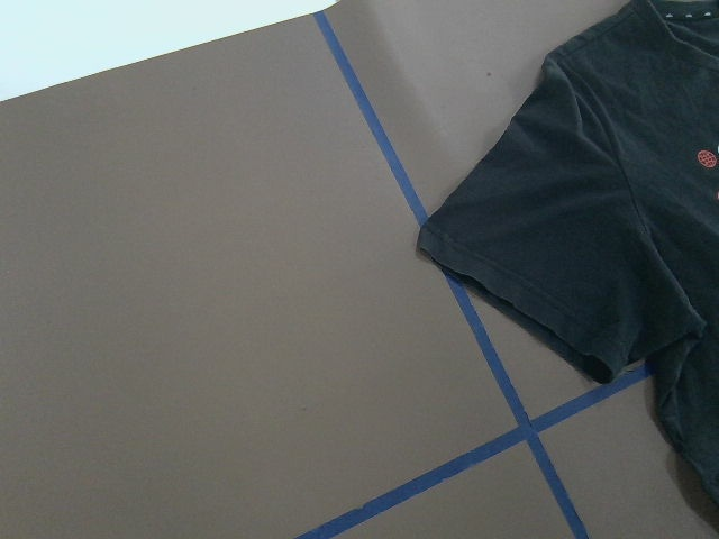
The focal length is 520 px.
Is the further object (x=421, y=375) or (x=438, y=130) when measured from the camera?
(x=438, y=130)

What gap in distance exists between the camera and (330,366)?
384 mm

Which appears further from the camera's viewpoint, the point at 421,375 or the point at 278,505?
the point at 421,375

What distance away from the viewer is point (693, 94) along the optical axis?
0.488 metres

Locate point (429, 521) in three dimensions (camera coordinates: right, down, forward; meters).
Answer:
(0.048, 0.171, 0.359)

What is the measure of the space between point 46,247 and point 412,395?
29.5 cm

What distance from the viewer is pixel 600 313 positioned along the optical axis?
1.347ft

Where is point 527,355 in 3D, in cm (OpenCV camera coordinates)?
(12.9, 6.4, 40.2)

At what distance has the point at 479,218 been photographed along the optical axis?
0.428m

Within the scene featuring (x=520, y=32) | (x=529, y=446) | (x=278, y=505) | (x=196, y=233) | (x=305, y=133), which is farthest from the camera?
(x=520, y=32)

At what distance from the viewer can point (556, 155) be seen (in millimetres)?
450

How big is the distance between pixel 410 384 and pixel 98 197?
281 millimetres

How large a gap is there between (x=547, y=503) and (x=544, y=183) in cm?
25.2

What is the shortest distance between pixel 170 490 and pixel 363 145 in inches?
11.79

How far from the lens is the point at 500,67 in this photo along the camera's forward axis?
48.1 cm

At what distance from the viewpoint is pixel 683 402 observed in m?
0.397

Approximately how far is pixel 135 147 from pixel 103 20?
141 mm

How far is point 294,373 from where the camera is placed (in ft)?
1.249

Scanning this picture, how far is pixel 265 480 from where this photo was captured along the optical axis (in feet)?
1.174

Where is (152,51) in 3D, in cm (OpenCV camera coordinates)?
(-18.2, -19.4, 45.6)

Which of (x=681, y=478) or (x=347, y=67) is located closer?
(x=681, y=478)

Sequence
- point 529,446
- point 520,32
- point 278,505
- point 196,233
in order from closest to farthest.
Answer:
1. point 278,505
2. point 529,446
3. point 196,233
4. point 520,32

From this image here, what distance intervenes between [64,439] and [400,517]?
0.771 feet
